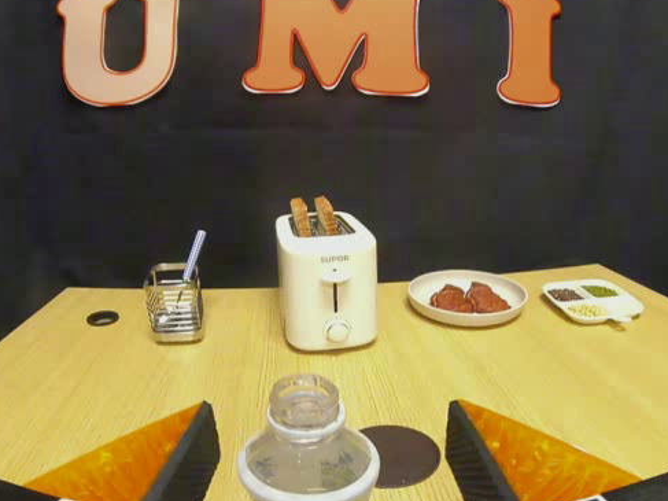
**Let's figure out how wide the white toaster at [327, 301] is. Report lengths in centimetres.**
~10.7 centimeters

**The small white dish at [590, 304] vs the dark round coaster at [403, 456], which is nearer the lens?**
The dark round coaster

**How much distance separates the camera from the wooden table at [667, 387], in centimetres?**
~38.1 centimeters

